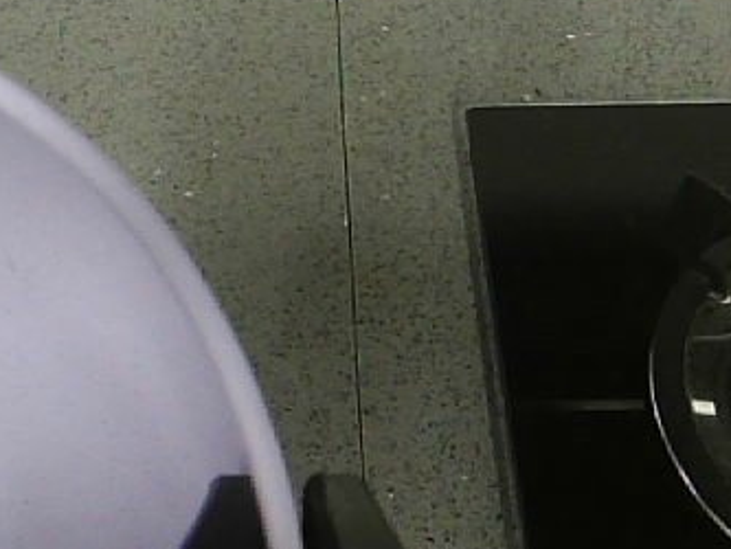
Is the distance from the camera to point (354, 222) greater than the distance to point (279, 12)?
nope
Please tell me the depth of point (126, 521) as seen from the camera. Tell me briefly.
145 mm or so.
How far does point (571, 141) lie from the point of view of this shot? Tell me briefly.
Depth: 531 mm.
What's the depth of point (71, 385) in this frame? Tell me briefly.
About 147 mm from the camera.
